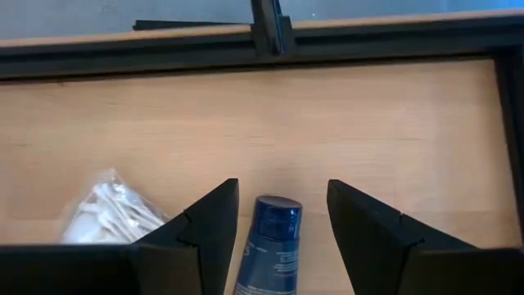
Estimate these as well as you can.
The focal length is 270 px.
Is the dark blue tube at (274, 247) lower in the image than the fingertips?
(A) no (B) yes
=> (B)
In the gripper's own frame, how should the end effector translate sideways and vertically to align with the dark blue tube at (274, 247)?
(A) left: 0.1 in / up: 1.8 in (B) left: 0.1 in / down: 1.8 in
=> (B)
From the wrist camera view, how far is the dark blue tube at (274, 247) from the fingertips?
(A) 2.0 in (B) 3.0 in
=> (A)
